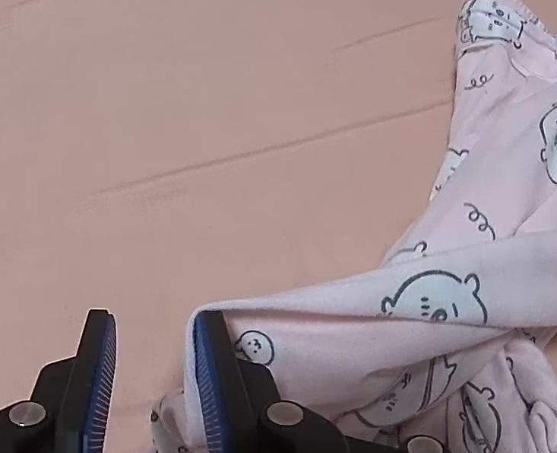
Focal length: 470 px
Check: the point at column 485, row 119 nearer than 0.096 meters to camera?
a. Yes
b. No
b
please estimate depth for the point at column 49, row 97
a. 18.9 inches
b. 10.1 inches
b
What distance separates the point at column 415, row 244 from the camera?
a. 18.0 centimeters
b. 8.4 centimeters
a
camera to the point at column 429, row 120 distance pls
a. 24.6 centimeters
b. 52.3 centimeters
a
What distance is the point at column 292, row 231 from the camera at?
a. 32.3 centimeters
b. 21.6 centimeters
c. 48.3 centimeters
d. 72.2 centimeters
b
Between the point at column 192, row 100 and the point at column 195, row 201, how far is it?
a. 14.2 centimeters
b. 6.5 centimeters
b
